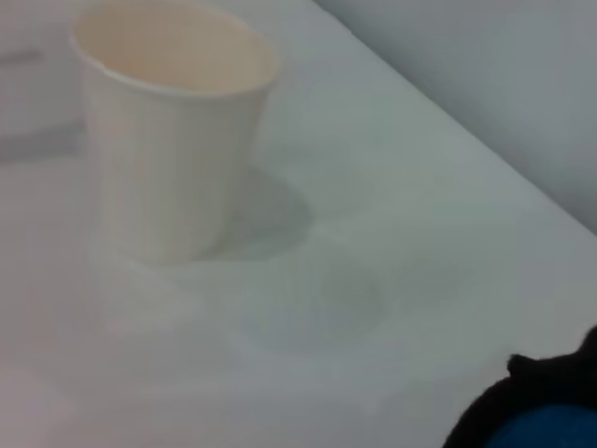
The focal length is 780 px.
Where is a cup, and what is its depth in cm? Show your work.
Pixel: (178, 76)
Opposite edges: (167, 0), (206, 251)
Span in pixels = √((206 − 167)² + (251 − 0)²) = 254 px
Real span ≈ 9.9 cm
Depth = focal length × real span / span in pixels = 780 × 9.9 / 254 = 30.4 cm
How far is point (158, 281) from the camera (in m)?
0.316
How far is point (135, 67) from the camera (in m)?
0.297
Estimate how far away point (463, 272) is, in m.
0.356
